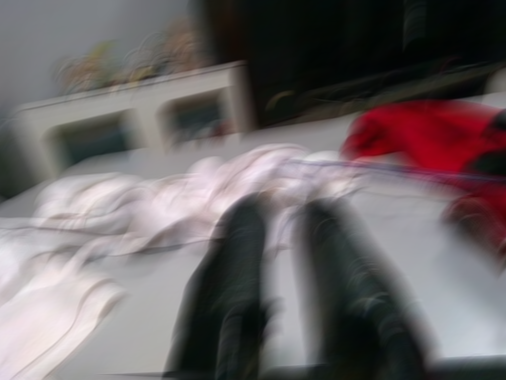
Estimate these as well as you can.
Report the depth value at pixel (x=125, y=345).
24.9cm
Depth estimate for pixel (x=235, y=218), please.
8.4cm
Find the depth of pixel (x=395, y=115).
55.2cm
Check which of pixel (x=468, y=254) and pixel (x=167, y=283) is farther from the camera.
pixel (x=167, y=283)
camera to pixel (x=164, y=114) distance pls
120.9cm
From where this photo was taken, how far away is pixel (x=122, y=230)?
36.9cm
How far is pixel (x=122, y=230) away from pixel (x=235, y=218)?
32.4cm
